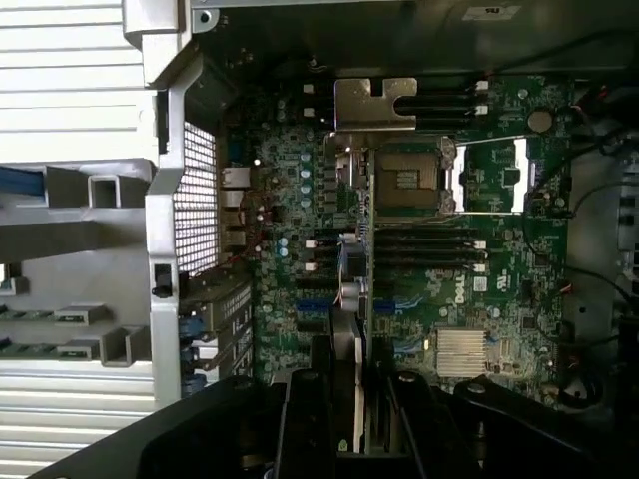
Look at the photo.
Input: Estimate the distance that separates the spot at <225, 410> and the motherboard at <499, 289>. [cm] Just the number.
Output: 32.3
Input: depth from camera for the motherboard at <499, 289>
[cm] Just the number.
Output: 35.4
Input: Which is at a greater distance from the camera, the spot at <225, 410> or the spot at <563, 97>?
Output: spot at <563, 97>
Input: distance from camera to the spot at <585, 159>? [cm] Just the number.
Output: 34.9
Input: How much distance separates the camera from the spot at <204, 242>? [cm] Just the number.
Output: 30.0
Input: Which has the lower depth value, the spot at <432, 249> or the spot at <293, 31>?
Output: spot at <293, 31>
